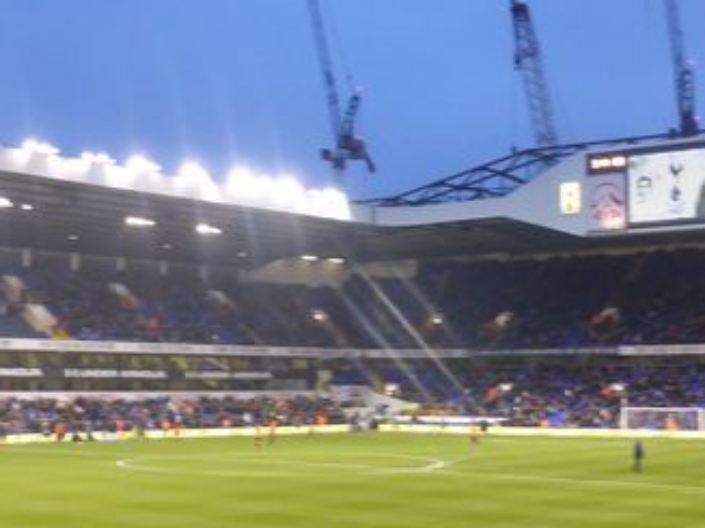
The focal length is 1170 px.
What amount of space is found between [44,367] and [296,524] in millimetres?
45497

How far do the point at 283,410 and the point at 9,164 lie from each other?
24102 millimetres

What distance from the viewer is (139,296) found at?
7959cm

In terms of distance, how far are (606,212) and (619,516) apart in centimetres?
3476

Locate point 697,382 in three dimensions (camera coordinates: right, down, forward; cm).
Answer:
(2075, 713, 6988)

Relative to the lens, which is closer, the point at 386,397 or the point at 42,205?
the point at 42,205

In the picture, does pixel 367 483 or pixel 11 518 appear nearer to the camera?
pixel 11 518

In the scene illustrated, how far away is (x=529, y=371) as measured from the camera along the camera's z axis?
78509mm

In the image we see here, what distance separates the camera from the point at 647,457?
44.9 meters

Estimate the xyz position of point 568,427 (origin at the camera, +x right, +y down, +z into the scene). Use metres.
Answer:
(12.09, 9.17, 65.40)

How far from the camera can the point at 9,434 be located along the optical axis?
58852 mm

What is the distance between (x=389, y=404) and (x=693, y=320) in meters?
20.3

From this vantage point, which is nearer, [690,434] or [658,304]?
[690,434]

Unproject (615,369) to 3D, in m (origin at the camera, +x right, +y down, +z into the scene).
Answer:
(16.89, 6.77, 74.76)

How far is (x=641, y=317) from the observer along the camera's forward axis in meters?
76.0

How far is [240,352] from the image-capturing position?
3060 inches

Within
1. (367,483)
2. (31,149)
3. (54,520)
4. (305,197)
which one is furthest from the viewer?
(305,197)

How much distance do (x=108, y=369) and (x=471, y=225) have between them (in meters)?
23.9

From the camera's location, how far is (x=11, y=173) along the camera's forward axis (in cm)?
5499

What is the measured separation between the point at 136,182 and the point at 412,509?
33588 mm

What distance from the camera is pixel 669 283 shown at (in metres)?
77.8

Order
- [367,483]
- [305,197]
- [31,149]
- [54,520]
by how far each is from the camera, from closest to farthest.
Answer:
[54,520], [367,483], [31,149], [305,197]

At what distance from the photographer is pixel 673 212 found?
193ft
